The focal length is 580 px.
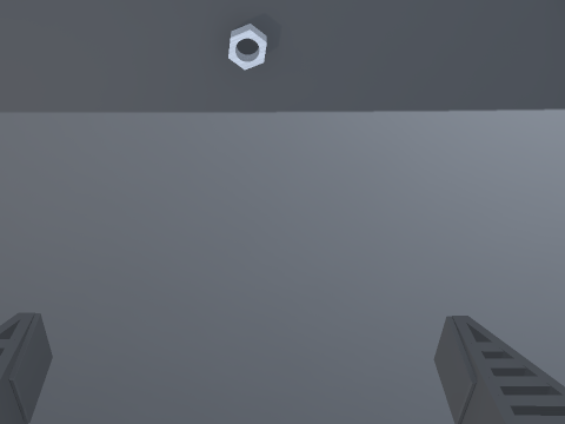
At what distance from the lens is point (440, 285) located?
42.6 centimetres

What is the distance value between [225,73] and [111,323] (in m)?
0.224

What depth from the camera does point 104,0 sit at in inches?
11.77

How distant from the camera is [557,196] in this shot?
382mm

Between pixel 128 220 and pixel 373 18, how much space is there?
200 millimetres

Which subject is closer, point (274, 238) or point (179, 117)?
point (179, 117)

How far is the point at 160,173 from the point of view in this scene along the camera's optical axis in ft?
1.190

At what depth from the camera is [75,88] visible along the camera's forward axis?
1.073 ft

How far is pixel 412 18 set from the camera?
0.311 m

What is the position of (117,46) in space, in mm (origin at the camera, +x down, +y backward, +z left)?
(-91, -313, 91)

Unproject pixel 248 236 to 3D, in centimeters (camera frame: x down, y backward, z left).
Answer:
(1.6, -39.4, 2.3)

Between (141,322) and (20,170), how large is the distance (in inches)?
5.90

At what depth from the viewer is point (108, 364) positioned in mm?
469

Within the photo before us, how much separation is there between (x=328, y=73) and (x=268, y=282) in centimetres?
16.2

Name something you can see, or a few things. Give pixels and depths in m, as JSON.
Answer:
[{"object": "nut", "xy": [244, 58], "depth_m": 0.314}]

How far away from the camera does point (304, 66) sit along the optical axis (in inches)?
12.77

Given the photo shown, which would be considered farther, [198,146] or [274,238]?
[274,238]
